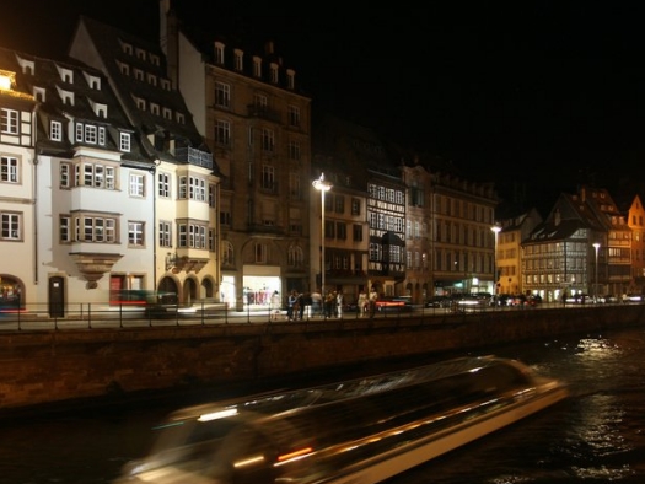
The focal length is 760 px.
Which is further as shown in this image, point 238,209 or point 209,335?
point 238,209

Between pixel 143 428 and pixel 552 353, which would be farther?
pixel 552 353

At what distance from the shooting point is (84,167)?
40199mm

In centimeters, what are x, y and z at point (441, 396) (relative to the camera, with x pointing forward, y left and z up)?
(1861, -286, -375)

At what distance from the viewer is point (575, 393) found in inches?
1146

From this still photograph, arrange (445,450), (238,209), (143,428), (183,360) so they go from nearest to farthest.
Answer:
(445,450) → (143,428) → (183,360) → (238,209)

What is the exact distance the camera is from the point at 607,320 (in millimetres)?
66350

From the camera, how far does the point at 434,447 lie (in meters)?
17.1

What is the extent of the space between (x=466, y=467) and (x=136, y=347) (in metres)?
13.3

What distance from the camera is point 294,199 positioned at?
59.9m

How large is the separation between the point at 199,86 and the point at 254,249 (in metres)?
12.3

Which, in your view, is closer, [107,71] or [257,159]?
[107,71]

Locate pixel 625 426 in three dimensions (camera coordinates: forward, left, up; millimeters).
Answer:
(23193, -8905, -5495)

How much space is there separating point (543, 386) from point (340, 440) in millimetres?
11746

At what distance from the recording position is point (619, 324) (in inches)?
2682

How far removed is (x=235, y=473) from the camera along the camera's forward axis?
12047mm

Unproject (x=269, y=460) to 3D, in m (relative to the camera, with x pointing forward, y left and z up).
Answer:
(12.26, 0.87, -3.58)

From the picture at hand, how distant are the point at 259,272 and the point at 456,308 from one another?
14.4m

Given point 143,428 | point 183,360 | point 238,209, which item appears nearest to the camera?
point 143,428

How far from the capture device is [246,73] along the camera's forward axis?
56598 mm

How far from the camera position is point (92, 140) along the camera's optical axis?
41316mm

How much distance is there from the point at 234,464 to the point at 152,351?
1562 cm

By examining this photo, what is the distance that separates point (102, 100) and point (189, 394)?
79.2 ft
